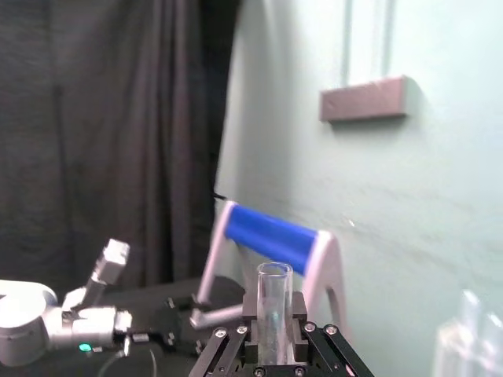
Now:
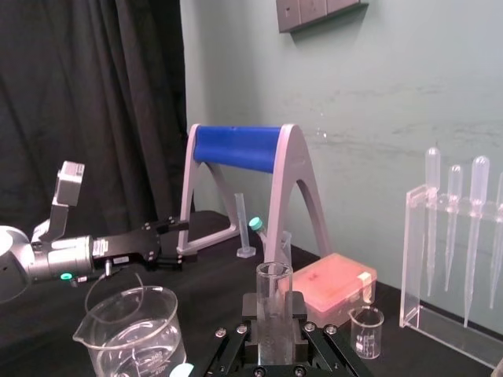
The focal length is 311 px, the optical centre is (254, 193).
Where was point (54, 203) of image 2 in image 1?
[94, 278]
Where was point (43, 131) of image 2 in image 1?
[84, 172]
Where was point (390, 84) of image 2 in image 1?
[423, 190]
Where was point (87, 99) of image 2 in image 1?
[130, 149]
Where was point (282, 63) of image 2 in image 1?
[318, 147]
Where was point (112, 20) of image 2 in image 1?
[169, 87]
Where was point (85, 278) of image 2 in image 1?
[100, 348]
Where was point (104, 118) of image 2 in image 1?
[141, 168]
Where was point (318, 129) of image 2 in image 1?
[345, 214]
